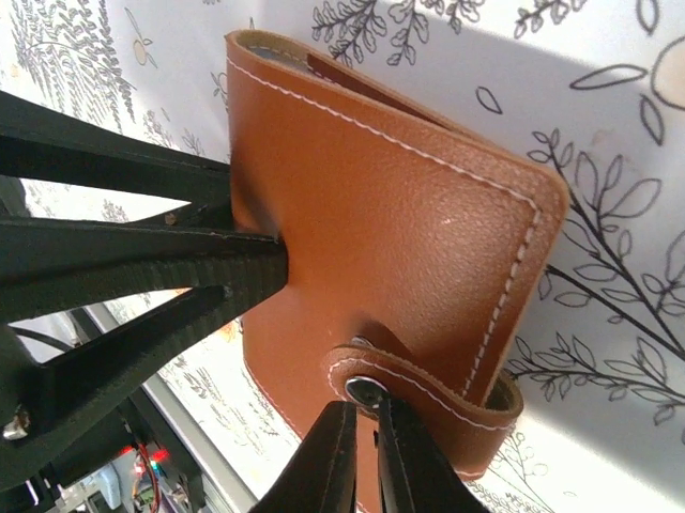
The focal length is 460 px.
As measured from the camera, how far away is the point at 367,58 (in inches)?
3.46

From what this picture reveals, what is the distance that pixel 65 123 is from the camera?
10.7 cm

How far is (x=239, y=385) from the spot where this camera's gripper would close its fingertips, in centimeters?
12.3

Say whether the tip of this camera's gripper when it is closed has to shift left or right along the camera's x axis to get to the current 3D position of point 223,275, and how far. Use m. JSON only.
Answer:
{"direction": "left", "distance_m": 0.033}

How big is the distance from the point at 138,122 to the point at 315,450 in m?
0.155

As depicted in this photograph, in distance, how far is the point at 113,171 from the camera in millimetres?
109

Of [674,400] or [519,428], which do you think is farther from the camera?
[519,428]

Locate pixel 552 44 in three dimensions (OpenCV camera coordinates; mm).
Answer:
(30, -30, 63)

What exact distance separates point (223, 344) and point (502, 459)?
0.437 feet

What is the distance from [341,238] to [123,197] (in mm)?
174

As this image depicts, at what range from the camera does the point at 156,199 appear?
0.641 ft

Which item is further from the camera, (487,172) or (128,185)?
(128,185)

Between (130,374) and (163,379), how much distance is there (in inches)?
9.09

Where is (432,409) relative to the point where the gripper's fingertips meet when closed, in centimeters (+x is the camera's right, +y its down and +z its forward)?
(1.0, -0.6, -1.1)

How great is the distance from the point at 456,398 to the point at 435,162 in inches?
1.64

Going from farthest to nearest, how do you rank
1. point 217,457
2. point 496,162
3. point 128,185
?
point 217,457, point 128,185, point 496,162

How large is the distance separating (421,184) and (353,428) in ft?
0.154

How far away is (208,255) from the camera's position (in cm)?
9.8

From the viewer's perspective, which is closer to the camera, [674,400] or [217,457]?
[674,400]

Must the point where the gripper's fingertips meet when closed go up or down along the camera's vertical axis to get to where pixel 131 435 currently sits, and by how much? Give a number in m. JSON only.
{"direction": "down", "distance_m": 0.099}

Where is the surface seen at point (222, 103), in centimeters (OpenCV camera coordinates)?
(-3.4, -4.3, 13.1)

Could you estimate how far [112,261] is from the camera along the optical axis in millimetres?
86

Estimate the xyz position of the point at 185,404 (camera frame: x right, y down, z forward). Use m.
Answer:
(-0.096, 0.091, 0.286)

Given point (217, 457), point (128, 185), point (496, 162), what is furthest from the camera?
point (217, 457)

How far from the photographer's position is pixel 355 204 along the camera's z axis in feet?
0.269

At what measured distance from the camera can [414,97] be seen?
83 millimetres

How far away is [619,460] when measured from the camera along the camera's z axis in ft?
0.257
